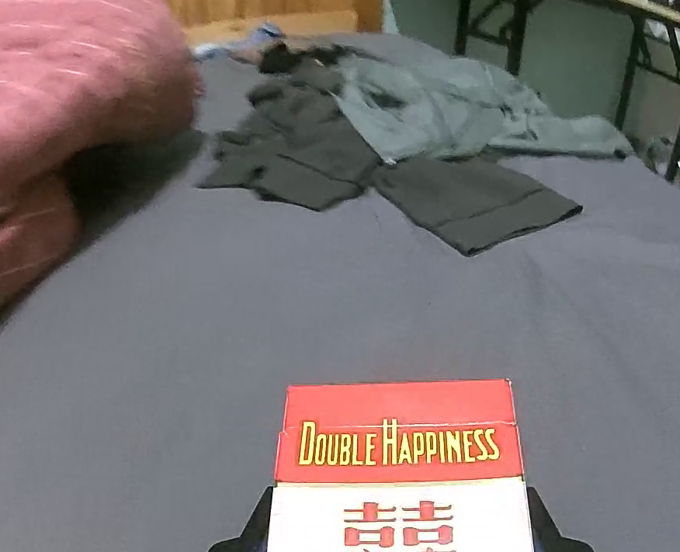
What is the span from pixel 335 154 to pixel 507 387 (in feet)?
1.115

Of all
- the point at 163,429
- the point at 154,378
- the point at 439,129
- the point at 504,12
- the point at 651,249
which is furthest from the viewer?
the point at 504,12

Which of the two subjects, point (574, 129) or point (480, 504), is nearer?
point (480, 504)

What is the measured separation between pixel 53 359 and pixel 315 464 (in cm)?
24.2

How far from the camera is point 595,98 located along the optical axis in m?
1.770

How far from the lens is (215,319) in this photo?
0.920 ft

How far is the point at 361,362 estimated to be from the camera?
241mm

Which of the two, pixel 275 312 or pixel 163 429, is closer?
pixel 163 429

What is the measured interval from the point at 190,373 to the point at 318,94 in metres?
0.351

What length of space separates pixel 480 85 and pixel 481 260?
417 millimetres

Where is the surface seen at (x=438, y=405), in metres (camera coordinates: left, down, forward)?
(-0.023, 0.030, 0.107)

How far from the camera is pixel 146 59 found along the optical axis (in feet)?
1.215

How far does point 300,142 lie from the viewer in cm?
43.5

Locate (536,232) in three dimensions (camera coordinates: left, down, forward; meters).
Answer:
(-0.143, -0.036, 0.336)

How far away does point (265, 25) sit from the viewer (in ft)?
4.133

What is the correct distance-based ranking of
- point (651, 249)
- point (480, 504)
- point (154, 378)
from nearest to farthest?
1. point (480, 504)
2. point (154, 378)
3. point (651, 249)

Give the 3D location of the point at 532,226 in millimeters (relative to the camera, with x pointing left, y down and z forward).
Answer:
(-141, -41, 339)

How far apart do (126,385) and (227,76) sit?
2.801ft

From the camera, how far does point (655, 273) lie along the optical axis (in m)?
0.293

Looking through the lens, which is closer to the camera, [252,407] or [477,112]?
[252,407]

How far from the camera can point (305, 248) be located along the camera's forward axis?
0.336 metres

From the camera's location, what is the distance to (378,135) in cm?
43.2
